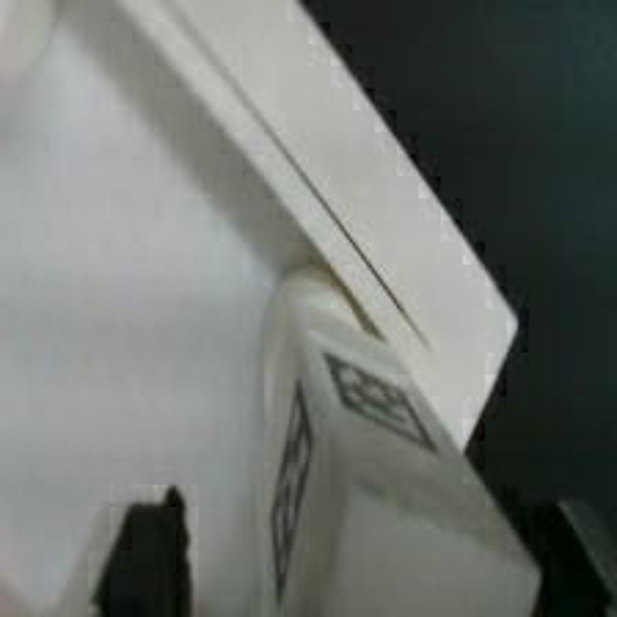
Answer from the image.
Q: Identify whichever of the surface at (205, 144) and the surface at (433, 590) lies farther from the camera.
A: the surface at (205, 144)
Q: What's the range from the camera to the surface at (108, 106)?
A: 5.5 in
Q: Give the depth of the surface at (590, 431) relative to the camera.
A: 7.1 in
